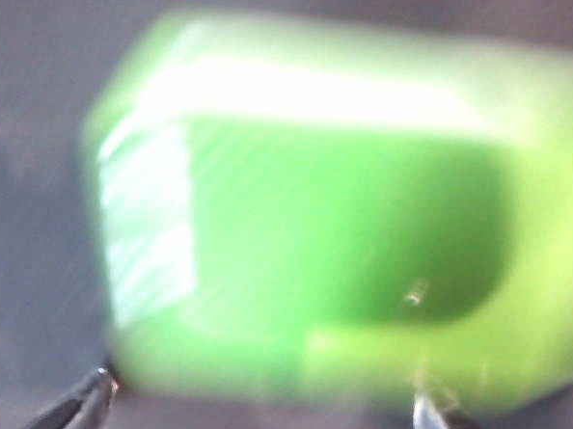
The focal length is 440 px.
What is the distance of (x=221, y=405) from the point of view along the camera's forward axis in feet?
0.370

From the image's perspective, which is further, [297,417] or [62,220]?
[297,417]

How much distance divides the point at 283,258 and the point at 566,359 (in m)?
0.072

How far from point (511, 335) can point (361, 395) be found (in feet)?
0.127

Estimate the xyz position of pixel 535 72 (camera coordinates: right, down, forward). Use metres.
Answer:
(0.043, -0.025, 0.075)

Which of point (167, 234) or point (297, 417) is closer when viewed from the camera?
point (167, 234)

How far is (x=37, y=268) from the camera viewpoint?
97mm

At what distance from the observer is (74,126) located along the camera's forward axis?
0.083 meters

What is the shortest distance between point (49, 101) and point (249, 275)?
51 mm

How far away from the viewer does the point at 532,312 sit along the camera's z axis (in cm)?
9.7

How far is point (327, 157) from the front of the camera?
0.085 m

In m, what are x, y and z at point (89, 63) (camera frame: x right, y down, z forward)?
(-0.034, -0.026, 0.078)

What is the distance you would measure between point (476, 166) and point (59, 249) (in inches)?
3.42

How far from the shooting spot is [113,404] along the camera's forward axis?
0.114 m

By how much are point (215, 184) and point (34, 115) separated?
3.5 cm

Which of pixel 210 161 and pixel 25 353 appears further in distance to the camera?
pixel 25 353

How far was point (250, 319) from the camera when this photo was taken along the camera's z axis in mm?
101

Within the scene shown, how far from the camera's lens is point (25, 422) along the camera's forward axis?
11.8 cm

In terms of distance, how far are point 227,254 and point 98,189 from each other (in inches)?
1.13

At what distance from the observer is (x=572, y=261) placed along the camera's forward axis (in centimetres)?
9.1

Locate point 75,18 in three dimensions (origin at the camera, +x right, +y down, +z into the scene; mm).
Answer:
(-35, -33, 75)
